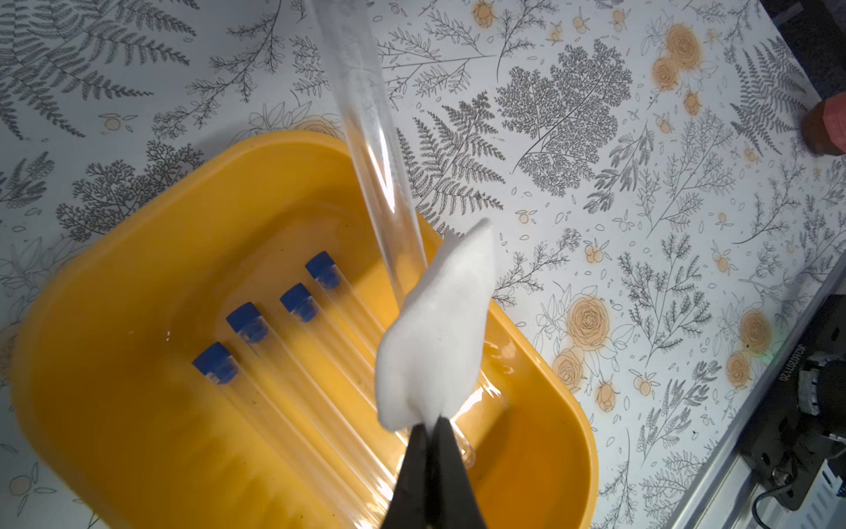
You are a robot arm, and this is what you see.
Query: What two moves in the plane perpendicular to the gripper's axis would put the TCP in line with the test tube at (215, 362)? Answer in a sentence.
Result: Move the gripper 116 mm to the left and 31 mm down.
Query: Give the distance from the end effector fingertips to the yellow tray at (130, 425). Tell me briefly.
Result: Looks like 137 mm.
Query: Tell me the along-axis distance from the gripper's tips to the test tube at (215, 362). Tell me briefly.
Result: Close to 60 mm.
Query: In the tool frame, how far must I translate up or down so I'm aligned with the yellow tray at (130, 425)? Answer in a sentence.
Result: The gripper should go 31 mm down.
